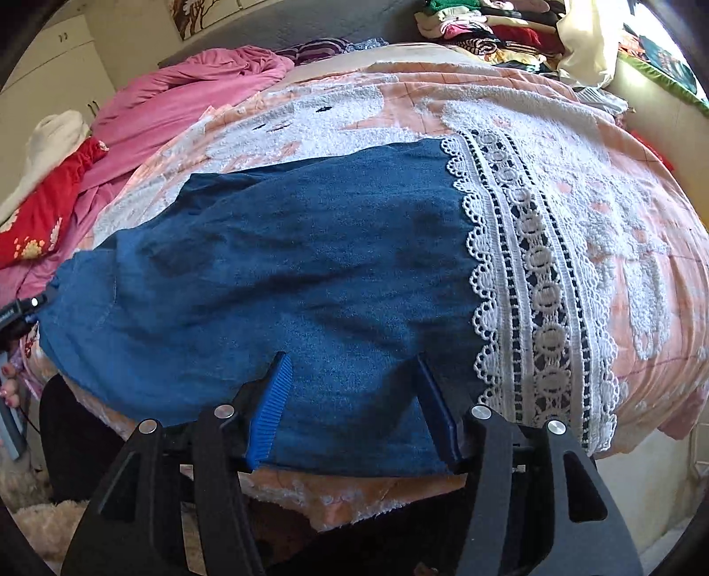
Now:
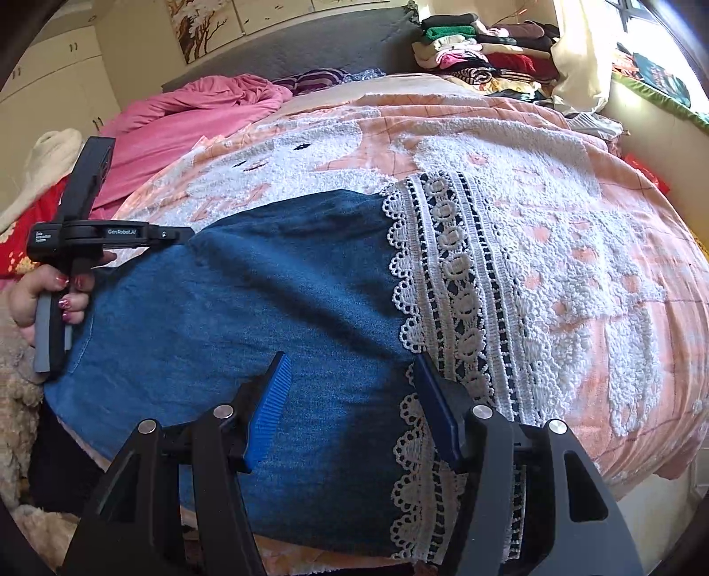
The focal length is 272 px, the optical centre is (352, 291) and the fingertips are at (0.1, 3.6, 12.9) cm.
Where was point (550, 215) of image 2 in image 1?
[569, 174]
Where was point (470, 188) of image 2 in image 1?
[515, 143]
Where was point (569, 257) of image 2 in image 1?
[589, 207]
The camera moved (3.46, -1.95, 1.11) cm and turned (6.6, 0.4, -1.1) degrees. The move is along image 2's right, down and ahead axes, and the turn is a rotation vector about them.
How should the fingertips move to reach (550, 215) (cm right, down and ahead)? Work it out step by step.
Match in image 1: (569, 174)
Lens distortion: too large to triangulate
Depth ≈ 15.5 cm
Right of the camera ≈ 14.6 cm
Down from the camera ≈ -5.6 cm
Offset = (right, down, depth) - fingertips = (14.6, -5.6, 15.5) - (0.1, 3.6, 12.9) = (14.5, -9.2, 2.6) cm
Between the fingers? no
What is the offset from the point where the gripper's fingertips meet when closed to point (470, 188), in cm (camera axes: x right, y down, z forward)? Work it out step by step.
Match in image 1: (515, 143)
Lens distortion: too large to triangulate
Depth ≈ 14.4 cm
Right of the camera ≈ 7.1 cm
Down from the camera ≈ -6.2 cm
Offset = (right, down, depth) - fingertips = (7.1, -6.2, 14.4) - (0.1, 3.6, 12.9) = (7.0, -9.8, 1.5) cm
Between the fingers? no
